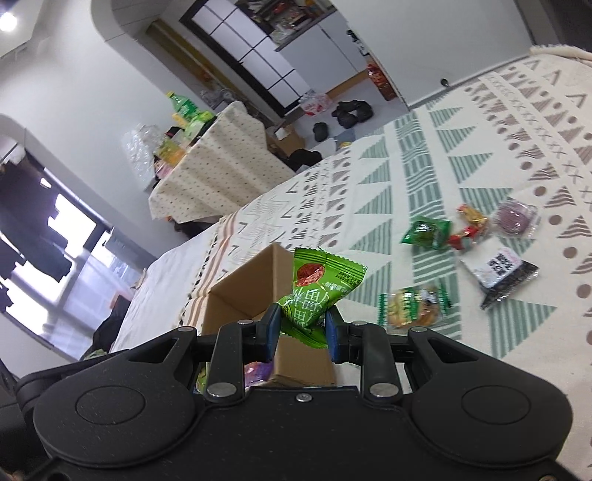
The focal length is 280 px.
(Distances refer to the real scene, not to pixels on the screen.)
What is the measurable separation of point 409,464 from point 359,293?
0.324 m

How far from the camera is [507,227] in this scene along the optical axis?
0.240 metres

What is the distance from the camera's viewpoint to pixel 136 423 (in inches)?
1.53

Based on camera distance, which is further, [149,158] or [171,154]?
[149,158]

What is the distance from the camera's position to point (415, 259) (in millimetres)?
323

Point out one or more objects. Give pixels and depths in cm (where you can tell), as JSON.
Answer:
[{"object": "dark green candy pouch", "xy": [425, 232], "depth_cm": 30.4}, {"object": "patterned white-and-green bedspread", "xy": [481, 122], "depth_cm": 36.3}, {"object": "clear-wrapped round pastry", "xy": [413, 307]}, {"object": "black-and-white sachet", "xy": [499, 272], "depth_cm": 20.8}]

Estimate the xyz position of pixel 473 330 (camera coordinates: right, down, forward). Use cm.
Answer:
(16.3, 8.4, 21.8)

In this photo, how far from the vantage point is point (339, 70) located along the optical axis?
2292 mm

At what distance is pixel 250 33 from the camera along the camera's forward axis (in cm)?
245.6

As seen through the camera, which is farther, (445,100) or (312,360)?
(445,100)

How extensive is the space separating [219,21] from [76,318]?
11.731 ft

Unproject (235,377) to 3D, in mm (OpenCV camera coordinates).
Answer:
(-17, 33, 61)

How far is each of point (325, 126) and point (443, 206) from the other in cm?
190.5

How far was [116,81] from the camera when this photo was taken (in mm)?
1338

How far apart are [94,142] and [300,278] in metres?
2.037

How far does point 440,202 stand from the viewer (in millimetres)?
346

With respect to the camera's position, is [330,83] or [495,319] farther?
[330,83]

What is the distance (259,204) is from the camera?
79.2cm
